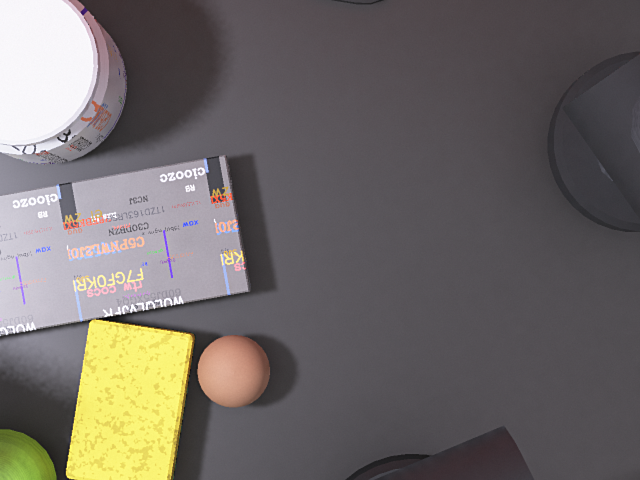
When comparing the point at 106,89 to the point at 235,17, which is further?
the point at 235,17

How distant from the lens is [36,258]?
0.970 meters

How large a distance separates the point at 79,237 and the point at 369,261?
0.531ft

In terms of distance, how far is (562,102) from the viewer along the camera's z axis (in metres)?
0.967

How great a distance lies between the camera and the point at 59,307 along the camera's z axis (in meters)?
0.970

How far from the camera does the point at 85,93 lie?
2.916 ft

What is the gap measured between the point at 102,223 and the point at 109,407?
0.329 feet

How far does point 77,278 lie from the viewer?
0.970 meters

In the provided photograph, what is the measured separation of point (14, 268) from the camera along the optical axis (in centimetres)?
97.0

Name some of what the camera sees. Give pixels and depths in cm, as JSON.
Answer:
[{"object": "sponge", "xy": [130, 402], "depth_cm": 96.6}]

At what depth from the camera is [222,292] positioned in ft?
3.182

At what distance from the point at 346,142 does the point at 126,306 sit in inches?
6.05

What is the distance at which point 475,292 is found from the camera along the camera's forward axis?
99.6 cm

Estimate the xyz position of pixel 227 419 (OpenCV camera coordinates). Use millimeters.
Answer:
(-52, 101, 995)

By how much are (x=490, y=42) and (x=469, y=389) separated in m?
0.195

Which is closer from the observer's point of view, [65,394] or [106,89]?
[106,89]

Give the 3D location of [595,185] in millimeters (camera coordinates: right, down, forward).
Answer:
(149, -30, 962)

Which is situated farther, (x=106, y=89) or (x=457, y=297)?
(x=457, y=297)
